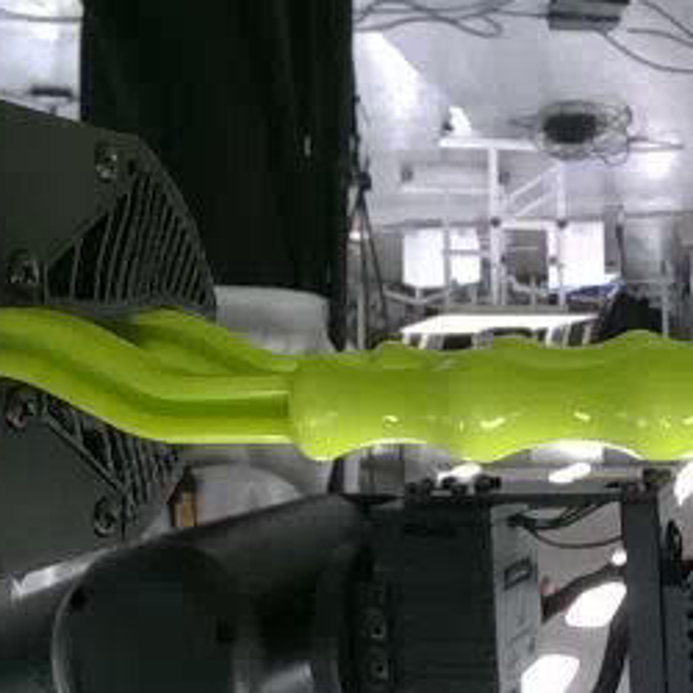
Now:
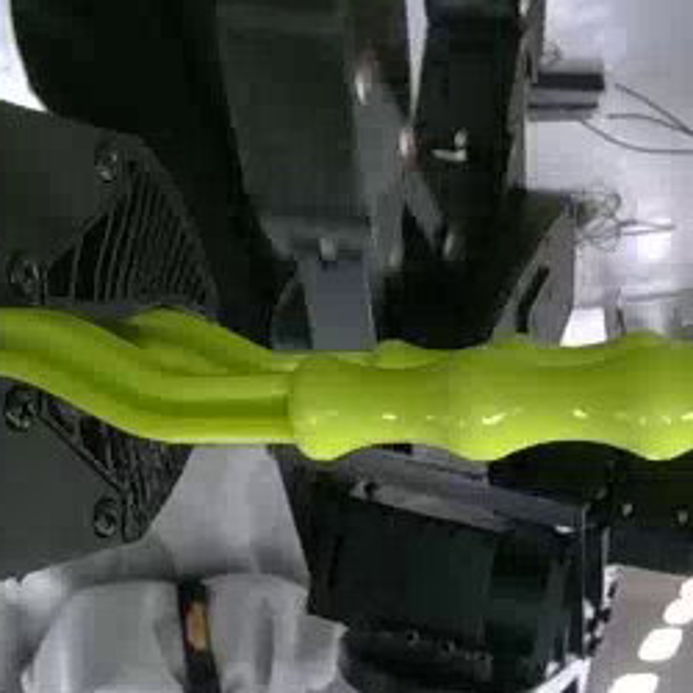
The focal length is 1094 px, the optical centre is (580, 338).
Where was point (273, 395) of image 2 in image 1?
moved
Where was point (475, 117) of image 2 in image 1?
moved
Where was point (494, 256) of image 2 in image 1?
moved
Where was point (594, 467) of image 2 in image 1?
hidden
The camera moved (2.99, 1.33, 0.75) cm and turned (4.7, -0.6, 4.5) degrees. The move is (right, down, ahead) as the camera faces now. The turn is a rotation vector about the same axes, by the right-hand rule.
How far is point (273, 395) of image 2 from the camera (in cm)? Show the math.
Same point in image 1: it moved, so can't triangulate
Estimated depth ≈ 15.6 cm
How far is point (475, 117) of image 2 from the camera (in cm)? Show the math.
Same point in image 1: it moved, so can't triangulate
Estimated depth ≈ 28.7 cm
